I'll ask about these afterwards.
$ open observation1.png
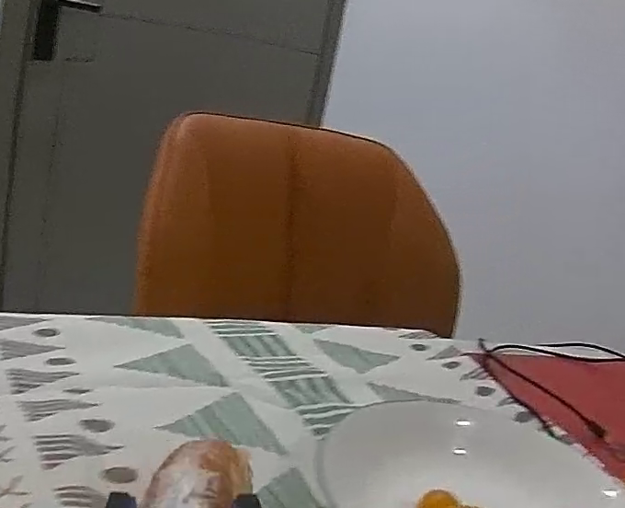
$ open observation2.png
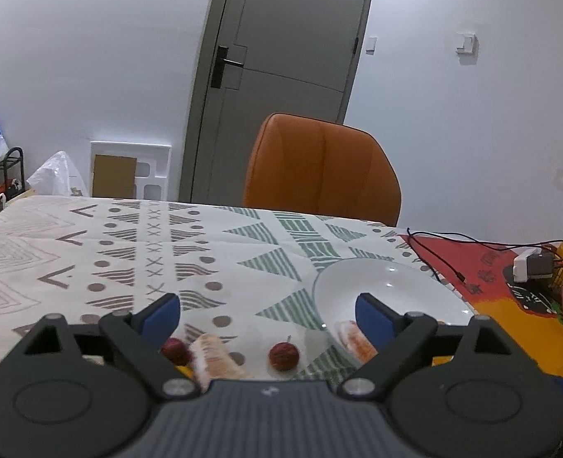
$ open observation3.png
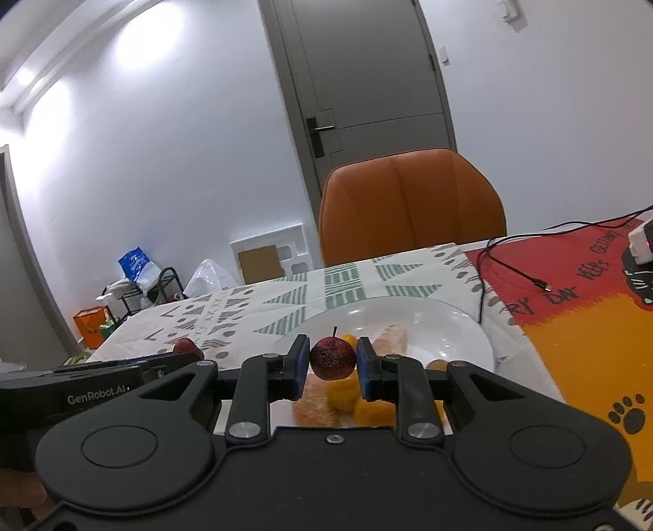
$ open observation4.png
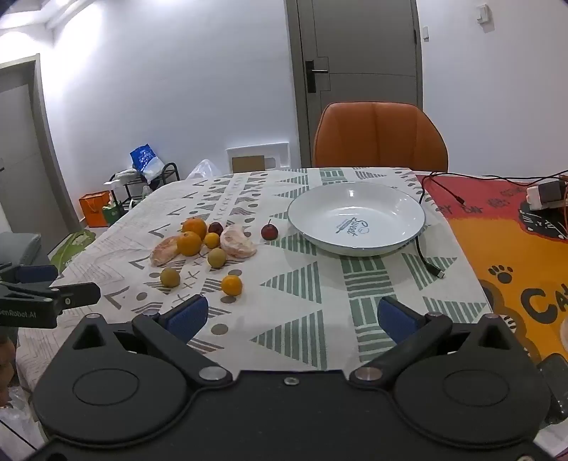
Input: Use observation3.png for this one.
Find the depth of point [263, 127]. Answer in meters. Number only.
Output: 1.53
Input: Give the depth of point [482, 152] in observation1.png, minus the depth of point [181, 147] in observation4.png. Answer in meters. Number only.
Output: -0.52
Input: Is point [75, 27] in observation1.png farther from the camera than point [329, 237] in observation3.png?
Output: yes
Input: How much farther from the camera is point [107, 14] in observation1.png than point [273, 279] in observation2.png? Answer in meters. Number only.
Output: 1.20
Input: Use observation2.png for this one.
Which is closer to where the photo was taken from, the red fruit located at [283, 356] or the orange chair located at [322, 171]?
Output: red fruit
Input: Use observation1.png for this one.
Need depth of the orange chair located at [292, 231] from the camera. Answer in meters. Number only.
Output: 0.89
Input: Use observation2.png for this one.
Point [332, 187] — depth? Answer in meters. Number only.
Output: 0.84
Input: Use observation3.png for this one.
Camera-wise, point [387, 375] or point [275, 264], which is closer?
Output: point [387, 375]
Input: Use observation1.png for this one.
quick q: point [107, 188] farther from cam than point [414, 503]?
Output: yes
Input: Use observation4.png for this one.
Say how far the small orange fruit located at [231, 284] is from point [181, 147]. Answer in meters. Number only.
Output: 1.92
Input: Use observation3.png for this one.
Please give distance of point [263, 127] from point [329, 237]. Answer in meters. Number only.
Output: 1.17
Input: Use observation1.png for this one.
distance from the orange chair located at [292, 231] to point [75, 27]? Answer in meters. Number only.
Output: 0.99
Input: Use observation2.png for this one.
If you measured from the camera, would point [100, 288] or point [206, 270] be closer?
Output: point [100, 288]
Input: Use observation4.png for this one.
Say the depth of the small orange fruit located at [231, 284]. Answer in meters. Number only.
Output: 0.30
